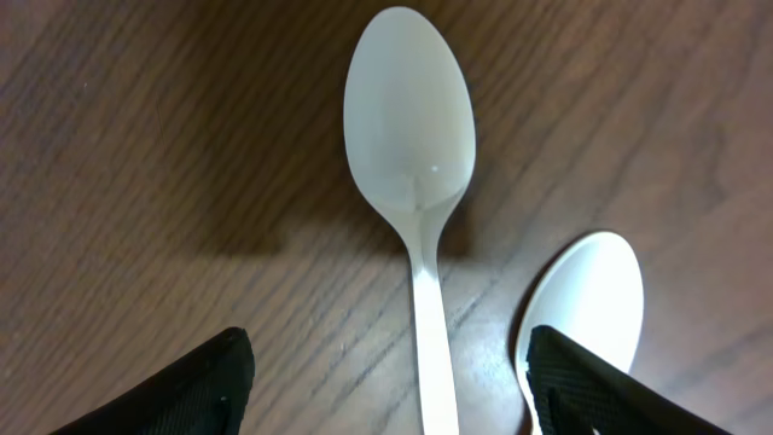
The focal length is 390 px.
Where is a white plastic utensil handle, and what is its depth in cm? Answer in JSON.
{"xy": [436, 373], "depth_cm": 13.2}
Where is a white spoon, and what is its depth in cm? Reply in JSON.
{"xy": [586, 302], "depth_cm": 12.2}
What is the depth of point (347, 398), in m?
0.136
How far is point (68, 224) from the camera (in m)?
0.127
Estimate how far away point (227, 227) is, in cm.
12.5
